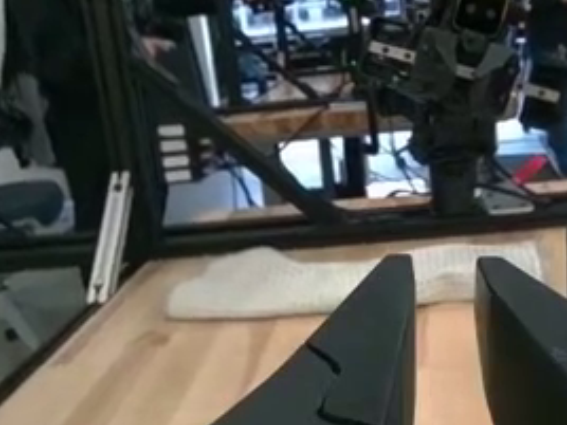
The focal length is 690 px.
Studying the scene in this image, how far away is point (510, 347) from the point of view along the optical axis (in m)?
0.09

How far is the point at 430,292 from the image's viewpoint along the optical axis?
602mm

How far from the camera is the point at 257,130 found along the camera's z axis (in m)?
1.83

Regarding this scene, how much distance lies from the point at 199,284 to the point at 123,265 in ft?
0.46

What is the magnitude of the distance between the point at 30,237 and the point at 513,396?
873 mm

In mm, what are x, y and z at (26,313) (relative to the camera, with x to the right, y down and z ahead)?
(-966, 383, 2859)

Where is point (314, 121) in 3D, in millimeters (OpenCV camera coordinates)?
(83, -236, 1793)

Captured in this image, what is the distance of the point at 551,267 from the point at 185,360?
1.113 ft

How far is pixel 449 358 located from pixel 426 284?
10.5 centimetres

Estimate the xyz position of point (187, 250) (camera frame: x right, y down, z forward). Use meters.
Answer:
(-0.107, 0.043, 0.830)

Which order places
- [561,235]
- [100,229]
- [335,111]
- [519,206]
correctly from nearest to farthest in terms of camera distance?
1. [561,235]
2. [519,206]
3. [100,229]
4. [335,111]

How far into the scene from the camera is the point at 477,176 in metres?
0.75

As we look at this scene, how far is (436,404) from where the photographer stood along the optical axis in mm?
455

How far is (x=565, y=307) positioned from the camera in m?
0.08

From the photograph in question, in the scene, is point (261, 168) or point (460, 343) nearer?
point (460, 343)

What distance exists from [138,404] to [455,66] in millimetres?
360

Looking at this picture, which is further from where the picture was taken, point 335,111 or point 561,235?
point 335,111

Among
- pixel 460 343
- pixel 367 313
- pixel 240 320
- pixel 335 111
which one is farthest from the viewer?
pixel 335 111

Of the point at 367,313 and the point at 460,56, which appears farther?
the point at 460,56

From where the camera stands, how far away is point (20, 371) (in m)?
0.61

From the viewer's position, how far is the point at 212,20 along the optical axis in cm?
240.9

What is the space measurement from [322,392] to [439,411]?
16.13 inches

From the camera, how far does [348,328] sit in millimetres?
79
